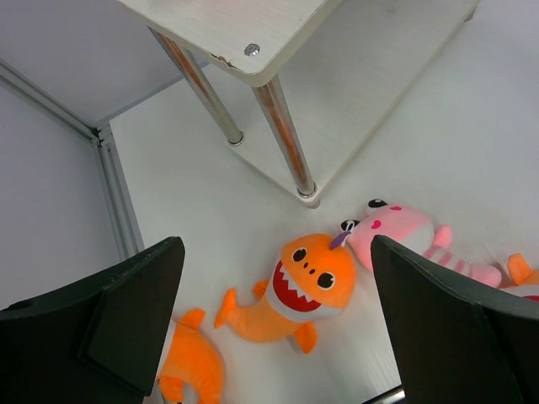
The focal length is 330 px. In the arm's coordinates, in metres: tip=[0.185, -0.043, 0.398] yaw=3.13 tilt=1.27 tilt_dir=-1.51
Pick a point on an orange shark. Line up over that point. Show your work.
Orange shark: at (307, 290)
Going straight down, the gripper lands at: (336, 305)
Error right in the image ≈ -0.034 m
Error up in the image ≈ 0.018 m
Image right, in the arm's axes = (cos(yaw), sin(yaw)) = (cos(3.13), sin(3.13)) = (-1.000, 0.012)
Image up, in the arm's axes = (-sin(yaw), cos(yaw)) = (-0.012, -1.000)
Move = error right × image right + error up × image up = -0.034 × (-1.000, 0.012) + 0.018 × (-0.012, -1.000) = (0.034, -0.018) m
Target = tip + move = (0.185, -0.043) + (0.034, -0.018) = (0.219, -0.061) m
Distance to move = √(0.034² + (-0.018)²) = 0.038 m
Lined up before moving (within 0.02 m)? 0.038 ≥ 0.02, so no
